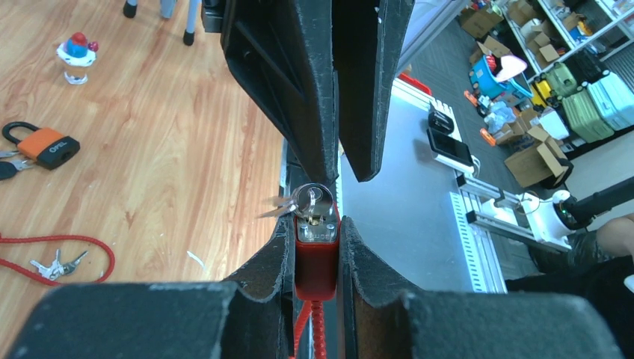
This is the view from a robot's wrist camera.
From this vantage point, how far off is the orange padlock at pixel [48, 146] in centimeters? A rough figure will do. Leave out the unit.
38

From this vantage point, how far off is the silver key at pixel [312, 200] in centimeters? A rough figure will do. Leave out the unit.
13

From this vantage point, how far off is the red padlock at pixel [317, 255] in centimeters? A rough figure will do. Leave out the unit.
12

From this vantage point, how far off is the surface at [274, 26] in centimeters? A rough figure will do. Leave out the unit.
13

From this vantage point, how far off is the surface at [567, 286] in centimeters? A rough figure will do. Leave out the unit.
84

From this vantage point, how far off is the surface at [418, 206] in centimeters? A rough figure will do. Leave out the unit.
73

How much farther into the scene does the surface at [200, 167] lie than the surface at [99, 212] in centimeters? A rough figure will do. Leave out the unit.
10

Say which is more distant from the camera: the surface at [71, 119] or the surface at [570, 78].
surface at [570, 78]

